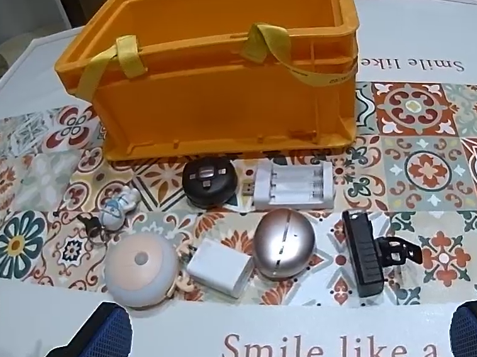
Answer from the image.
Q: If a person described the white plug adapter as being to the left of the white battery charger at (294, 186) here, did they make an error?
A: No
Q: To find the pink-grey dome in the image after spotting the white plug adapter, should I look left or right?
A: Left
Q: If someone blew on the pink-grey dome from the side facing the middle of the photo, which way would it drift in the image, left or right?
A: Left
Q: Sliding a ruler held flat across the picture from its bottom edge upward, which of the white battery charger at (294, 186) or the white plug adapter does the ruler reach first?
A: The white plug adapter
